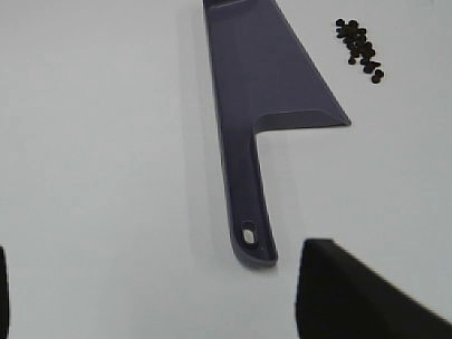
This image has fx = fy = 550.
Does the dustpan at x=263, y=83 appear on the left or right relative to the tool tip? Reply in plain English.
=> I'm going with right.
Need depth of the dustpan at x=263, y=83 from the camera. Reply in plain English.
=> Close to 49.3 centimeters.
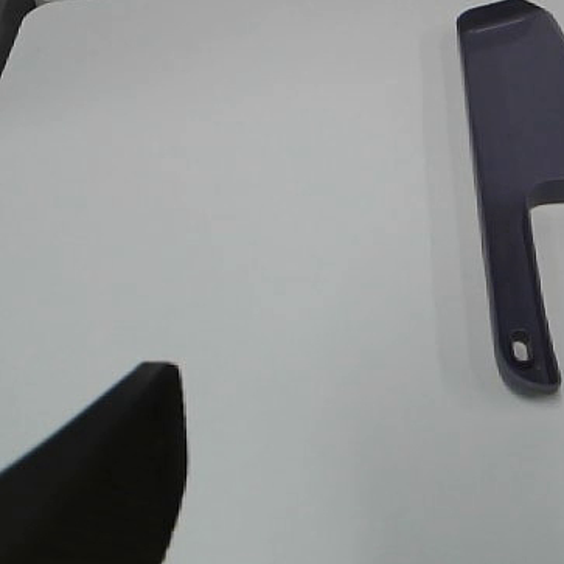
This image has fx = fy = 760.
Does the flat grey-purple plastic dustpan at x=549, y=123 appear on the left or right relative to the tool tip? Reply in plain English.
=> I'm going with right.
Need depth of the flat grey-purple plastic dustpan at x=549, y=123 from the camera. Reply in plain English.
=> Close to 50.0 centimeters.
